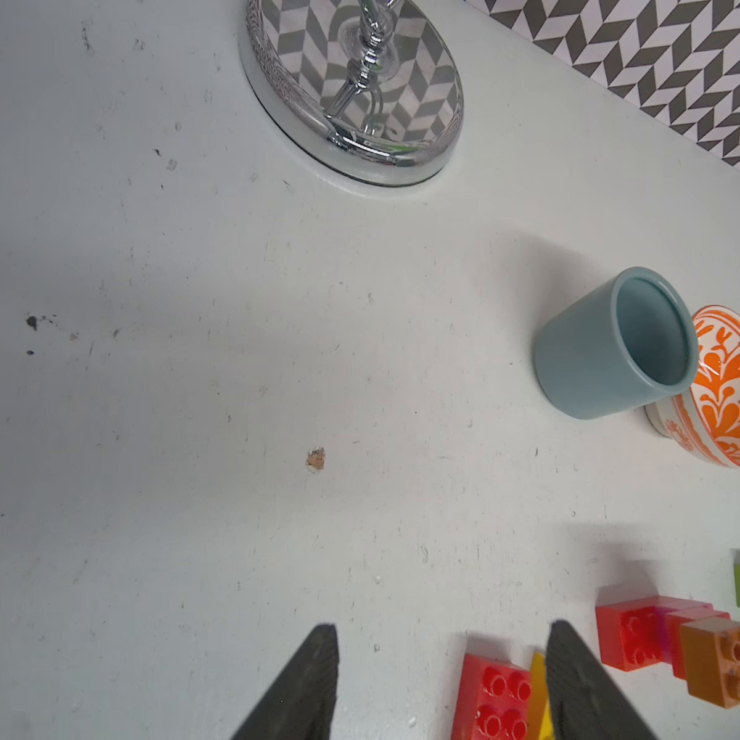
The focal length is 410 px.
<question>If a hook dragged the bowl located at [725, 420] horizontally until it reached the nearer side edge of the picture, would it move left or right?
A: right
B: left</question>
<answer>A</answer>
<question>A hand reaching in from which edge of the photo is less likely to knock the orange-brown brick located at [721, 643], right or left?
A: right
B: left</question>
<answer>B</answer>
